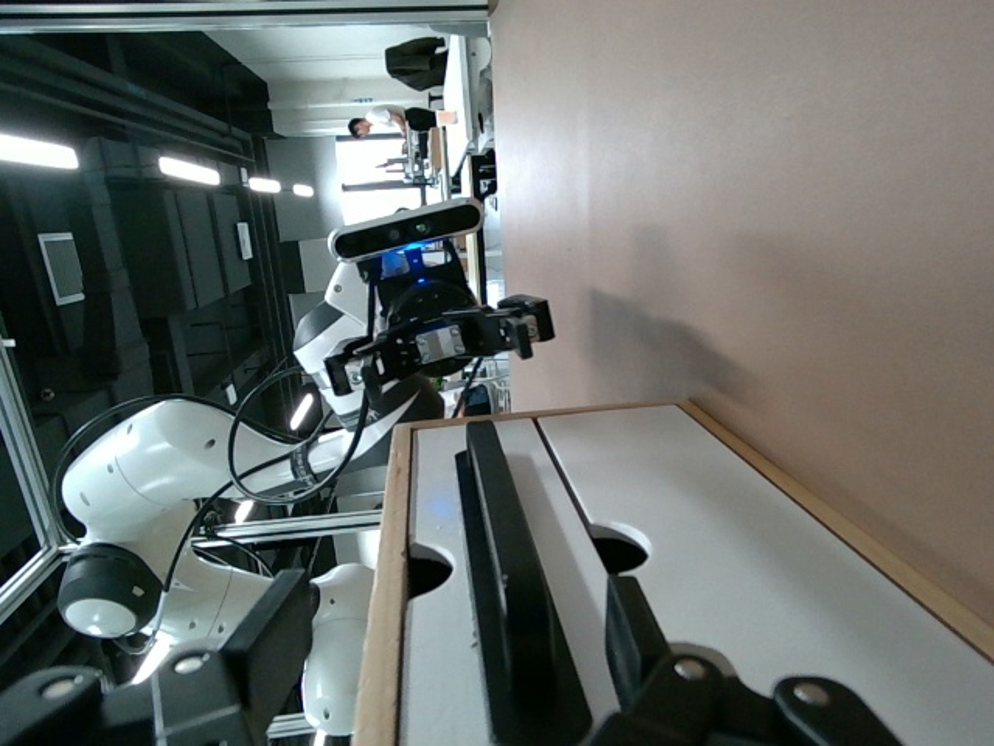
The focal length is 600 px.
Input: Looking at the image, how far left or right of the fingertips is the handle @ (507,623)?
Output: 12 mm to the right
